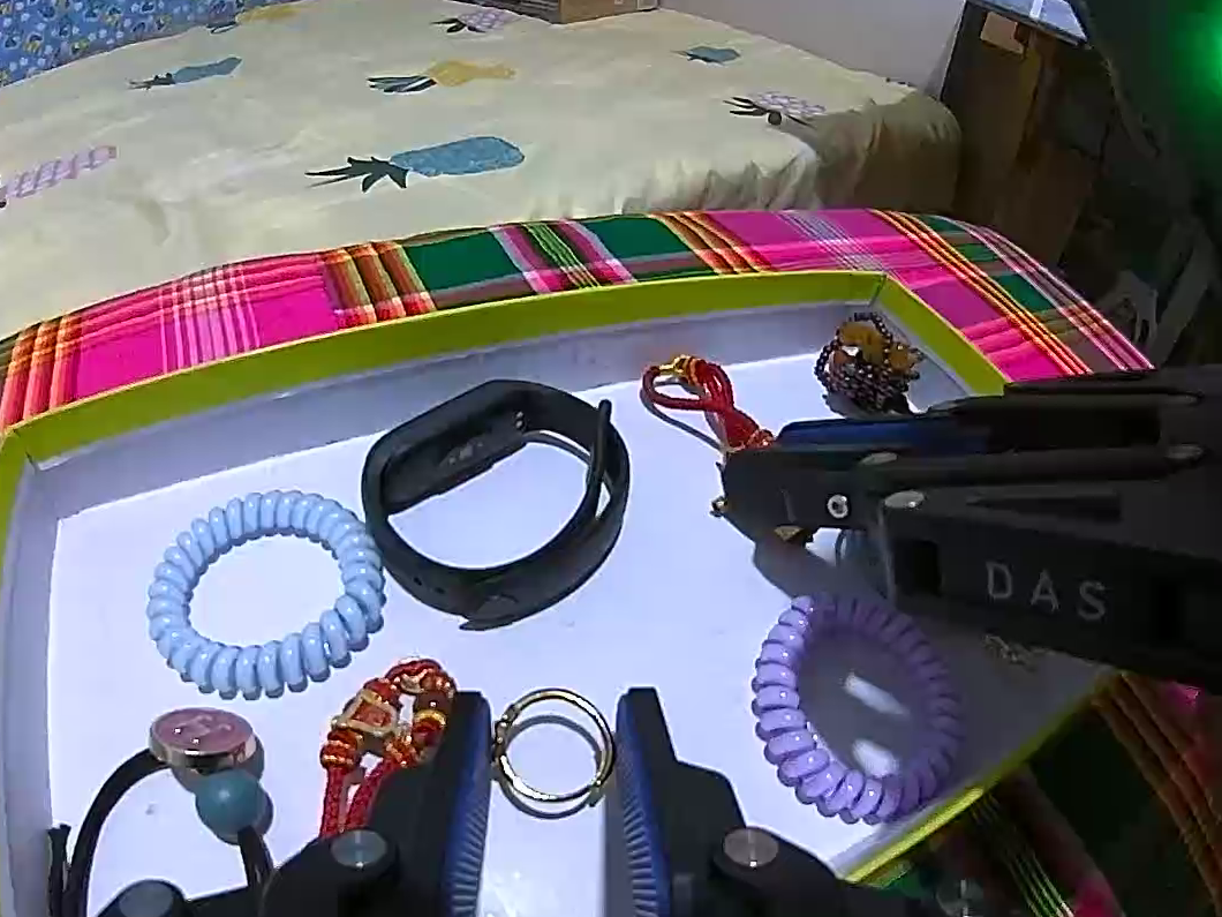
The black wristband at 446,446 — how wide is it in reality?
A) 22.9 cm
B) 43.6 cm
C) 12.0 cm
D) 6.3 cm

D

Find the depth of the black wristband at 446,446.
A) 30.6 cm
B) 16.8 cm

B

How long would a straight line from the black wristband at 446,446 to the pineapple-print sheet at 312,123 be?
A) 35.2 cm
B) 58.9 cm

B

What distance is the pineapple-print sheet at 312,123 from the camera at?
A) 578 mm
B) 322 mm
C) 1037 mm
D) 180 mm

A

